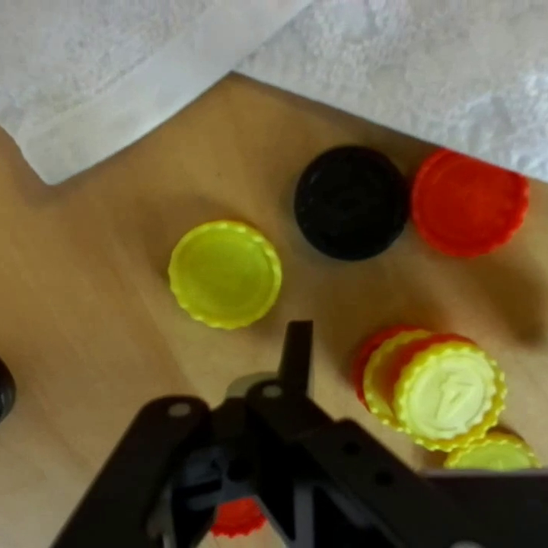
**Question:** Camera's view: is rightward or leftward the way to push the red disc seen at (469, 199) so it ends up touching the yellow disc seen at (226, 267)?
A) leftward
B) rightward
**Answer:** A) leftward

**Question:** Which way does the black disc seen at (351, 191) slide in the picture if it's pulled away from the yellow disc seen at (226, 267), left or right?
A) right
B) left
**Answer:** A) right

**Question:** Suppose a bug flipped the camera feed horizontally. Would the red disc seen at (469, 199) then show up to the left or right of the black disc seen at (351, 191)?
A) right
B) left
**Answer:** B) left

